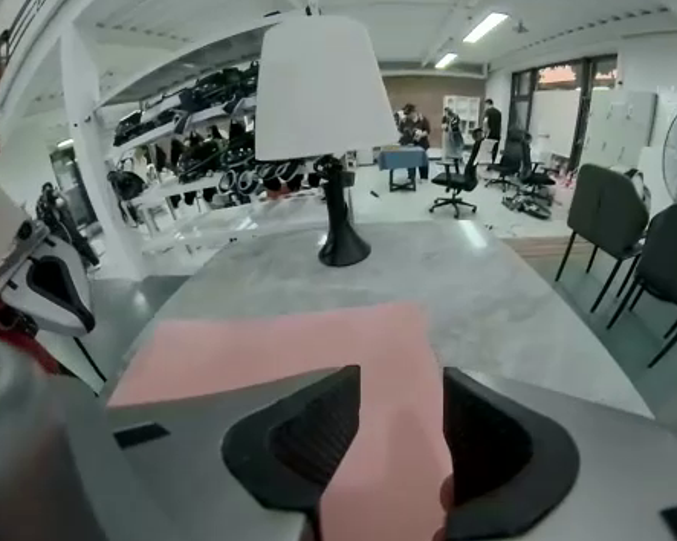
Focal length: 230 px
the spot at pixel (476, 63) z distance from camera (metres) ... 3.69
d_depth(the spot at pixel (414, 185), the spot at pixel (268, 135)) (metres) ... 3.52
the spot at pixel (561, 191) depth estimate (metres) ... 2.23
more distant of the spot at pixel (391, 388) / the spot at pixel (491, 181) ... spot at pixel (491, 181)
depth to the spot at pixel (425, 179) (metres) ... 4.21
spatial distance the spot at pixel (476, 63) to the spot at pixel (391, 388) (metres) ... 6.98
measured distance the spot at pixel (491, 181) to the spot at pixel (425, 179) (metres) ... 1.36
